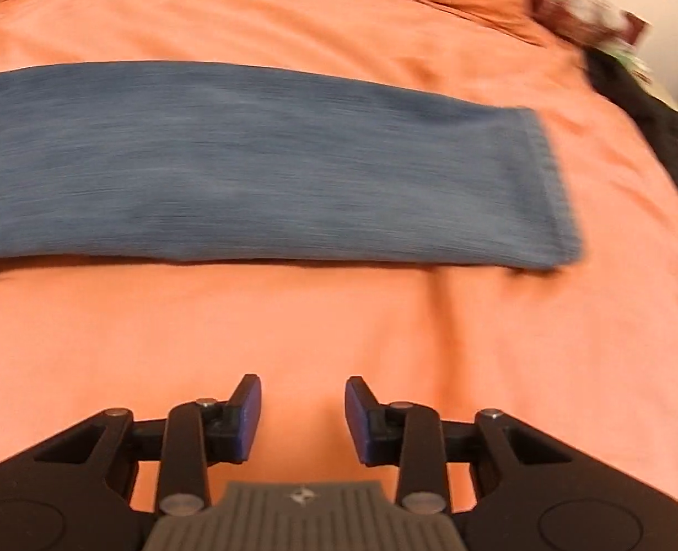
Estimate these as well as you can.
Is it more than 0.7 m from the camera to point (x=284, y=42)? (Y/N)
N
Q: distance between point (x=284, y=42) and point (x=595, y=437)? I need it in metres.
My estimate is 0.486 m.
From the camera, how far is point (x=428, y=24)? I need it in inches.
Roughly 20.4 in from the viewpoint.
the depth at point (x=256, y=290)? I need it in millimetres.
Roughly 246 mm from the viewpoint.
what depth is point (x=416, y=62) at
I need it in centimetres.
43.1 cm, roughly.
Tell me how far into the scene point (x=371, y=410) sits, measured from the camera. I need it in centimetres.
I'd say 10.0 cm.
